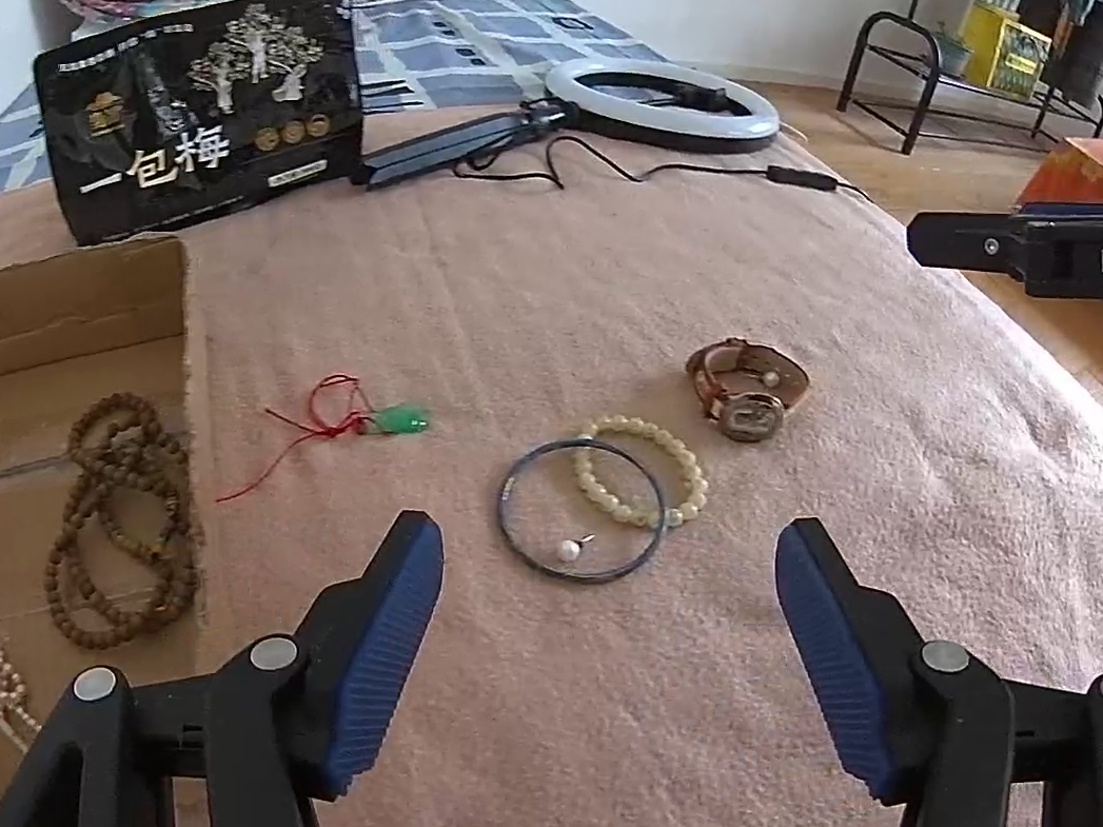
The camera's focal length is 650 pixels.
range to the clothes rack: 1978 millimeters
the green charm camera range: 295 millimeters
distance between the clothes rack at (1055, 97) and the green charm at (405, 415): 2756 millimeters
